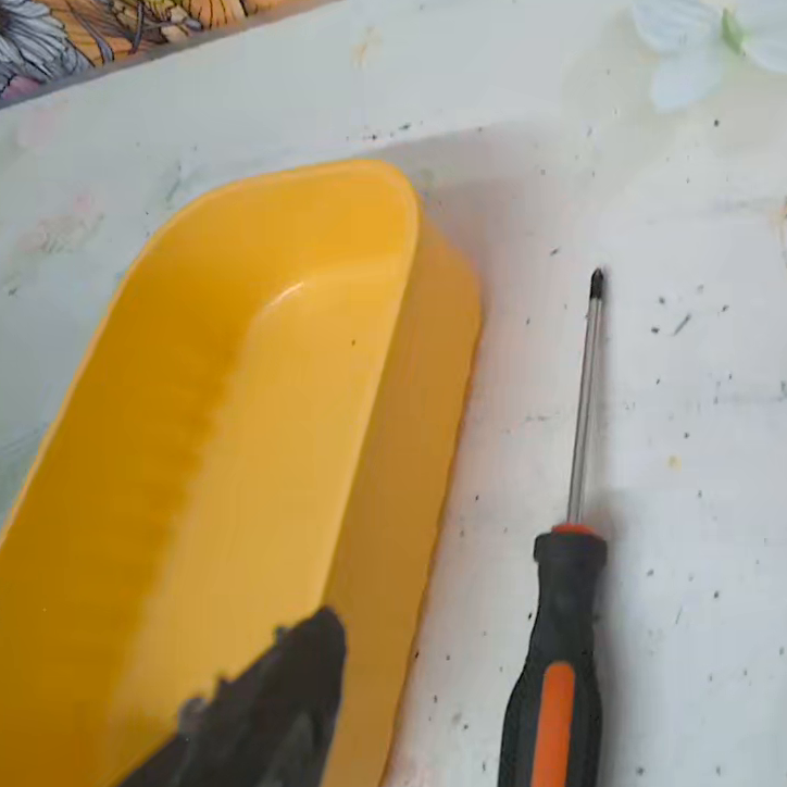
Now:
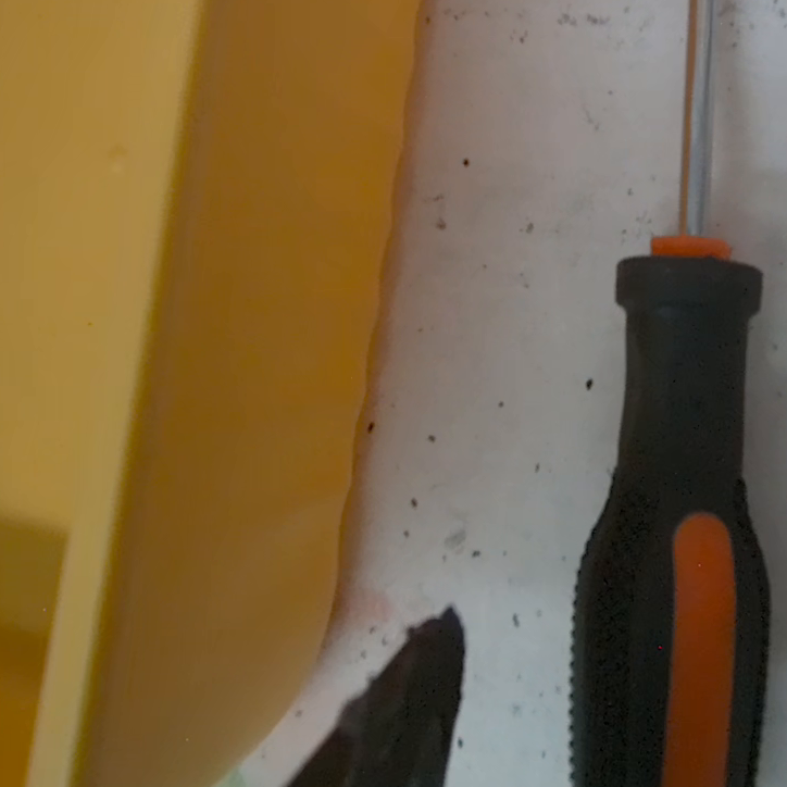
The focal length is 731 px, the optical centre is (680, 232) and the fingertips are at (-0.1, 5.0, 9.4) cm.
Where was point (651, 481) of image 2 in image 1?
[537, 650]
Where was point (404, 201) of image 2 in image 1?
[444, 522]
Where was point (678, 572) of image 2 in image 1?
[544, 693]
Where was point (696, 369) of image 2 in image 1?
[569, 588]
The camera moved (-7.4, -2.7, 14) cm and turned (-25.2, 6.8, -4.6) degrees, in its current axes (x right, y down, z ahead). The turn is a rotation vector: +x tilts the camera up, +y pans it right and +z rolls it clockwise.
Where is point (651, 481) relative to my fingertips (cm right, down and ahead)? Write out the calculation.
Match in image 1: (537, 650)
Lens distortion: small, but non-square pixels can throw off triangulation
Estimated depth ≈ 10.7 cm
Right of the camera ≈ -0.4 cm
Down from the camera ≈ 3.4 cm
From the fingertips = (right, down, depth) - fingertips = (-0.4, 3.4, 10.7) - (-0.1, 5.0, 9.4) = (-0.3, -1.6, 1.3) cm
Between the fingers? no
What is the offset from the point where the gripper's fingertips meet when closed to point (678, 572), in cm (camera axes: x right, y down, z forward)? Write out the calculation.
Match in image 1: (544, 693)
Lens distortion: small, but non-square pixels can throw off triangulation
Estimated depth ≈ 10.0 cm
Right of the camera ≈ 0.0 cm
Down from the camera ≈ 4.3 cm
From the fingertips = (right, down, depth) - fingertips = (0.0, 4.3, 10.0) - (-0.1, 5.0, 9.4) = (0.1, -0.7, 0.6) cm
Between the fingers? maybe
